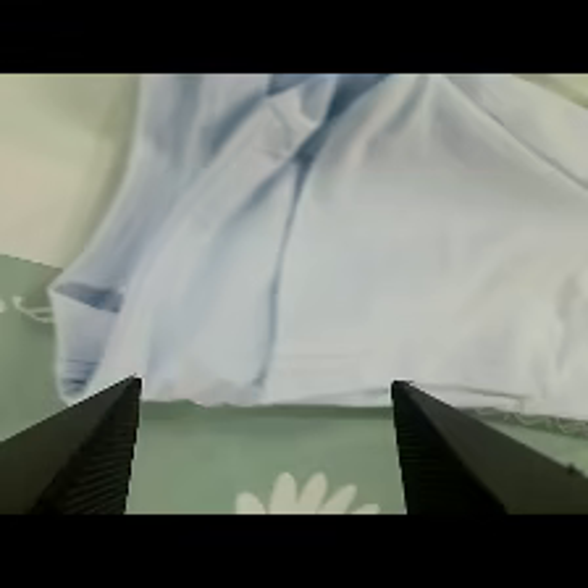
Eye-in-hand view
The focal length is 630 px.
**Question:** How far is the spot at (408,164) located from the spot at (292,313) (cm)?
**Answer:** 9.2

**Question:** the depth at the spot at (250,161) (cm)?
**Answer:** 27.9

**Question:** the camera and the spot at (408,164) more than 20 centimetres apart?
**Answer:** Yes

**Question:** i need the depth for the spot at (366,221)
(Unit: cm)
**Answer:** 30.7

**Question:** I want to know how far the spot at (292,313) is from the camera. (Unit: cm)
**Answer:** 30.4

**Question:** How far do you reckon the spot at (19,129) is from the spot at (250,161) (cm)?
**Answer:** 9.5

